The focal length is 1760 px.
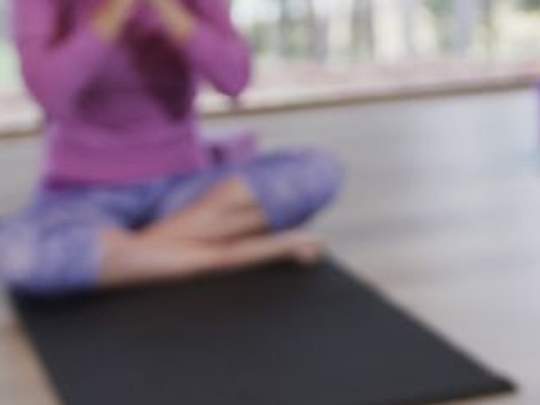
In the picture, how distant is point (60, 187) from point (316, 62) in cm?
212

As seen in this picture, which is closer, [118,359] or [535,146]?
[118,359]

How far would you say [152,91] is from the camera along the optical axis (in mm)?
3074

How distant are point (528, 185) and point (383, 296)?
921 millimetres

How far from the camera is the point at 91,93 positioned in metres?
3.04

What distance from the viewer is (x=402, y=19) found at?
513 cm

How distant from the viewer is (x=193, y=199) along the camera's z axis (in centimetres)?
307

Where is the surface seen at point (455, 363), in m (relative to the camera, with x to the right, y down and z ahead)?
(0.25, 0.22, 2.38)

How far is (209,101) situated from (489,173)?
1.45 m

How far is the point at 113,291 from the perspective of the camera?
2.94 metres

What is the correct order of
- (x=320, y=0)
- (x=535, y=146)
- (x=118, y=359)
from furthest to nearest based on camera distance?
(x=320, y=0), (x=535, y=146), (x=118, y=359)

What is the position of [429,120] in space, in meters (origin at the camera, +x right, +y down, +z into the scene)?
(0.41, -0.21, 4.57)

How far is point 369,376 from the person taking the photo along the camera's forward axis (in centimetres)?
235

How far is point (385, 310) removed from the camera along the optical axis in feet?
8.79

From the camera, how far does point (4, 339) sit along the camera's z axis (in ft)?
9.05

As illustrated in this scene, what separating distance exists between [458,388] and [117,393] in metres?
0.46

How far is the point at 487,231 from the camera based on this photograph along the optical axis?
127 inches

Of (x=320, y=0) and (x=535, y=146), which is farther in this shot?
(x=320, y=0)

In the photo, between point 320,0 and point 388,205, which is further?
point 320,0

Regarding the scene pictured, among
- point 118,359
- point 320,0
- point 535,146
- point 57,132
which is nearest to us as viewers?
point 118,359

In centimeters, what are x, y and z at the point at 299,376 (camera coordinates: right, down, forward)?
(4, 23, 236)

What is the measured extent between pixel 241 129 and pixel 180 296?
1887 mm

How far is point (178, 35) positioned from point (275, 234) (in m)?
0.41
